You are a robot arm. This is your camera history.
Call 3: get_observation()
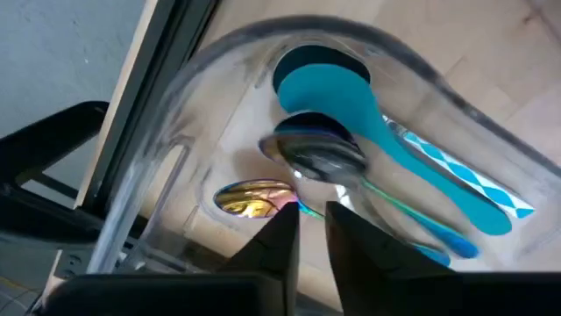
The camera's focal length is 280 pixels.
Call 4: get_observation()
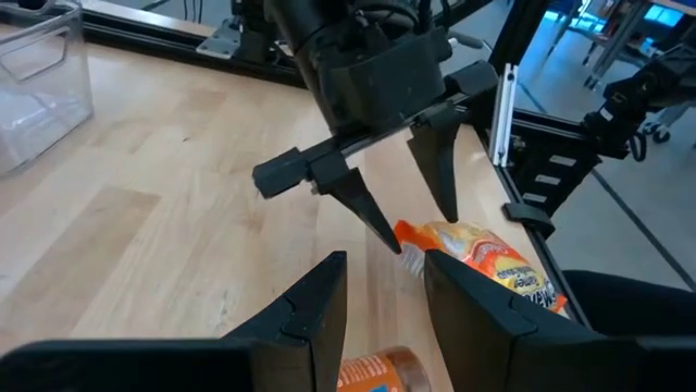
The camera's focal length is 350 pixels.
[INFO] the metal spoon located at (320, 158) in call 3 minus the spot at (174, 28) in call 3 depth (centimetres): 2.1
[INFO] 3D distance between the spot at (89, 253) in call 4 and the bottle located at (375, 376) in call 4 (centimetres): 22.0
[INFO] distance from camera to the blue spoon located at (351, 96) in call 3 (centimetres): 14.0
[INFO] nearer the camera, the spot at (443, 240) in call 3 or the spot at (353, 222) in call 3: spot at (353, 222) in call 3
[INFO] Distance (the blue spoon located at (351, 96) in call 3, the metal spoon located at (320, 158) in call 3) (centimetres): 3.4
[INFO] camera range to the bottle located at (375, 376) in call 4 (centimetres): 18.8
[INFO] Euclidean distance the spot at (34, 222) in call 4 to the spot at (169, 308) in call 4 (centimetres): 13.0
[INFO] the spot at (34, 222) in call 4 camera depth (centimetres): 26.2
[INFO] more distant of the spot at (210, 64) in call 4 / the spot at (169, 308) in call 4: spot at (210, 64) in call 4
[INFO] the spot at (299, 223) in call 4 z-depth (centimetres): 32.3
